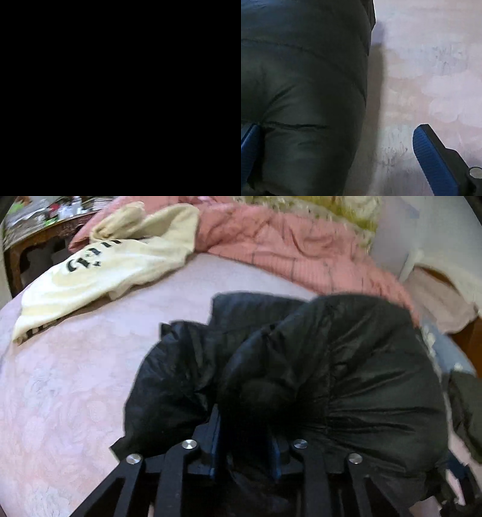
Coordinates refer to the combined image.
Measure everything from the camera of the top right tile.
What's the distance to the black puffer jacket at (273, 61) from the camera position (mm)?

That's 110 mm.

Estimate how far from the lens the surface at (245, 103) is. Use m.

About 0.109 m from the camera.

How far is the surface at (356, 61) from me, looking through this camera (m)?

About 0.144 m from the camera.

